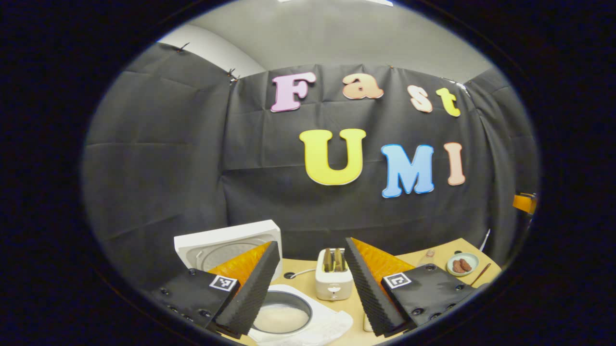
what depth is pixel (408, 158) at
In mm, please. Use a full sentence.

The distance between the camera and pixel (408, 158) comes out to 774 mm.

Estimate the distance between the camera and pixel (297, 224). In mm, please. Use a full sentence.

From where the picture was taken, pixel (297, 224) is about 865 mm away.

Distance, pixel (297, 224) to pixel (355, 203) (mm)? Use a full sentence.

Measured point to point, pixel (297, 224) and pixel (355, 203) are 367 mm apart.

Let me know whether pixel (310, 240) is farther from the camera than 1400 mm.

No

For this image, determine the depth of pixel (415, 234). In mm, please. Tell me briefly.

Judging by eye, pixel (415, 234) is 775 mm from the camera.

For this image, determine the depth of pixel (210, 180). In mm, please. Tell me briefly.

Pixel (210, 180) lies at roughly 794 mm from the camera.

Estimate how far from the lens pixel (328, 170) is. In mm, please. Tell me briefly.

The depth of pixel (328, 170) is 842 mm.

